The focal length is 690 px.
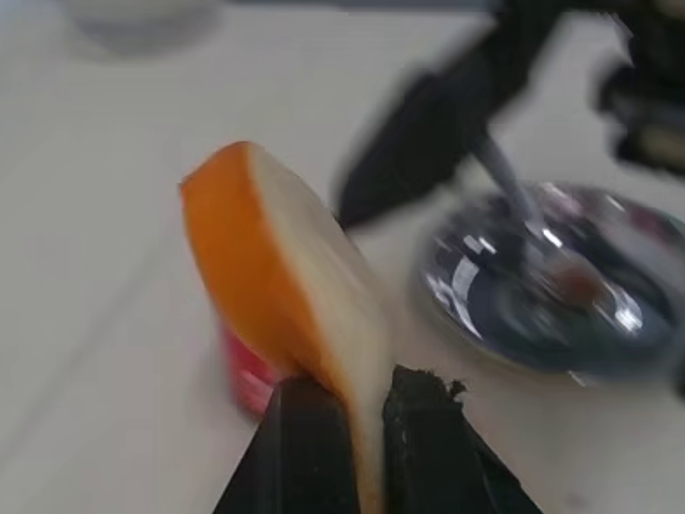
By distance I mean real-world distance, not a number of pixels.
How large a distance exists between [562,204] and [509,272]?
0.046 metres

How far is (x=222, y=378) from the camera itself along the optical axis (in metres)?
0.301

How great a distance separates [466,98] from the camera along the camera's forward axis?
0.528 feet

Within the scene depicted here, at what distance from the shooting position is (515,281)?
344 millimetres

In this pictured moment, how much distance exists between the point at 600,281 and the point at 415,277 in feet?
0.289

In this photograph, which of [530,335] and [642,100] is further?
[530,335]

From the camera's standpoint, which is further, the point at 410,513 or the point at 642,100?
the point at 642,100

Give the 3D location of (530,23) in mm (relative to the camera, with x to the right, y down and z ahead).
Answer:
(43, -53, 166)

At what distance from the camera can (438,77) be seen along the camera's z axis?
0.160 metres

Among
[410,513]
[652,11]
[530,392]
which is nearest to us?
[410,513]

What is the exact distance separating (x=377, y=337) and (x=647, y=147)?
11.2cm

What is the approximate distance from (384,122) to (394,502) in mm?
106

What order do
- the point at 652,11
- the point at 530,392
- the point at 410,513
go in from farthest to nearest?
the point at 530,392 → the point at 652,11 → the point at 410,513

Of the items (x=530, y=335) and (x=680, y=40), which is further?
(x=530, y=335)

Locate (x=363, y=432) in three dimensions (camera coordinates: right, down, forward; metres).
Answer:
(0.002, 0.019, 0.073)

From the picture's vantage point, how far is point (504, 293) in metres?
0.338

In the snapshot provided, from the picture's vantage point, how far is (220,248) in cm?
8.7

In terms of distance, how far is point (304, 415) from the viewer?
0.073 metres

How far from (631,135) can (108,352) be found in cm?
24.2

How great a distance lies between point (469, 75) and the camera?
0.162 meters

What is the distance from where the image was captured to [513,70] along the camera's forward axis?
167mm

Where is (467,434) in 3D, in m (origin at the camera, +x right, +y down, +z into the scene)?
(0.013, 0.018, 0.071)

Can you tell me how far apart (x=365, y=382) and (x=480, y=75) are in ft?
0.344
